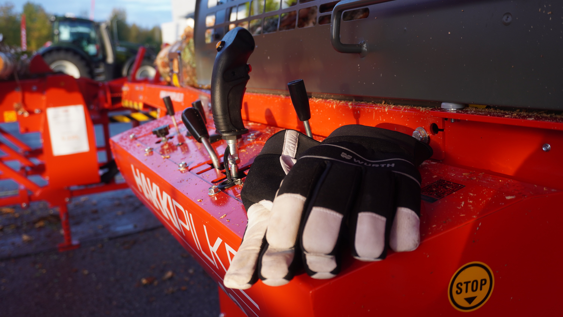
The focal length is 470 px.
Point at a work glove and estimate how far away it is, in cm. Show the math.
Position in the image: (330, 205)
Edge pixels: (225, 275), (431, 151)
Size in pixels = sqrt((431 - 225)^2 + (275 - 151)^2) = 240 px
Real size: about 20.9 cm
Depth = focal length * real size / size in pixels = 470 * 20.9 / 240 = 40.9 cm
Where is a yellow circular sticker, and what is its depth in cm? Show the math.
Position in the image: (470, 286)
Edge pixels: (455, 308), (486, 264)
Size in pixels = sqrt((486 - 455)^2 + (308 - 264)^2) = 54 px
Real size: about 5.2 cm
Depth = focal length * real size / size in pixels = 470 * 5.2 / 54 = 45.3 cm
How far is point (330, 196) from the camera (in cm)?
40.0
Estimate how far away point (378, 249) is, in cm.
38.2
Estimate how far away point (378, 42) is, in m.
0.585
